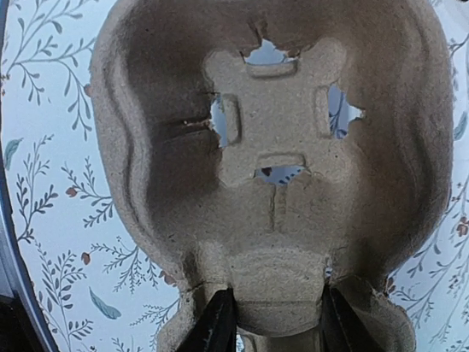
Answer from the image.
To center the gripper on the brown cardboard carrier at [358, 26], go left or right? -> The answer is right.
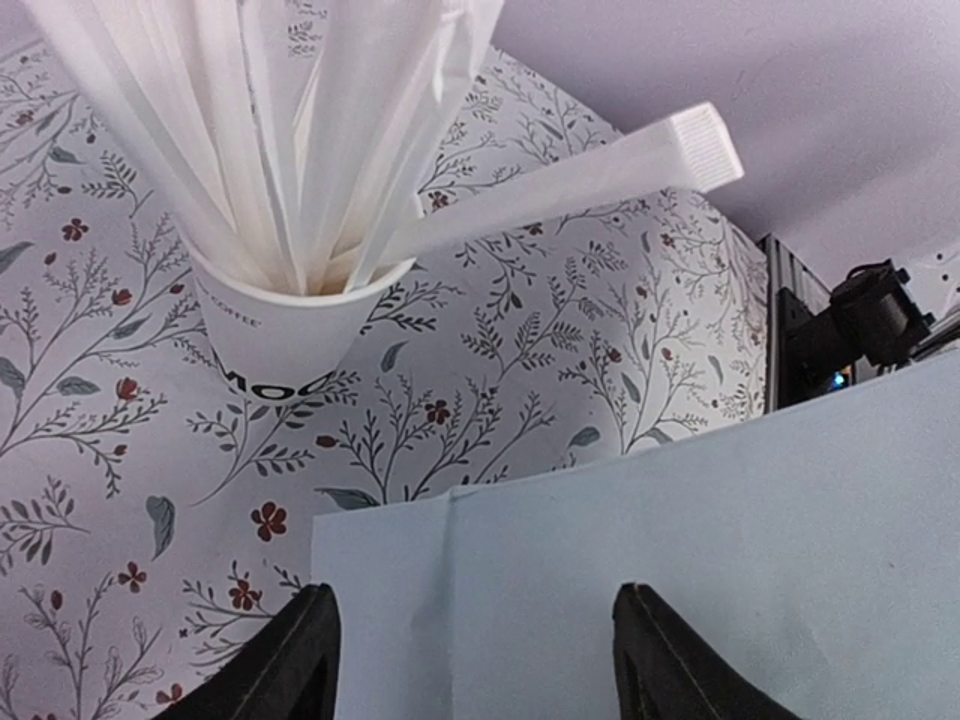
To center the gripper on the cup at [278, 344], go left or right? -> The answer is left.
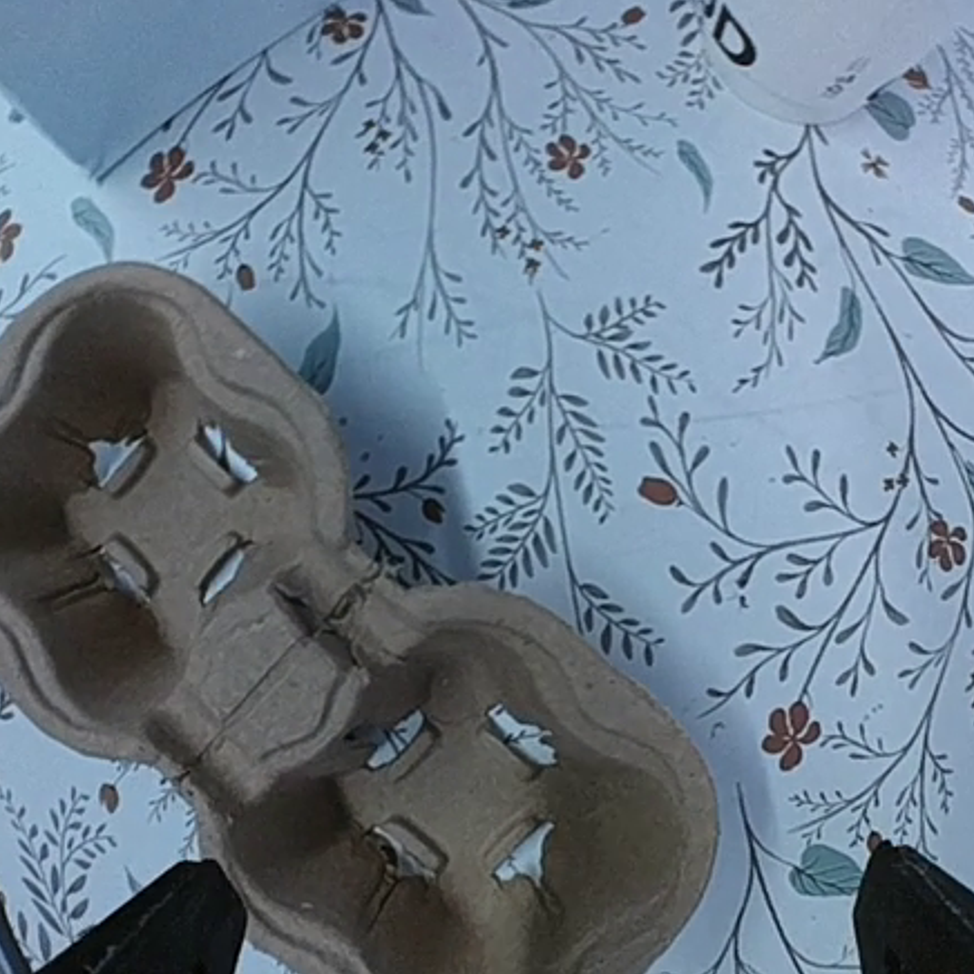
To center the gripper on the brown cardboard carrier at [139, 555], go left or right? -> The answer is left.
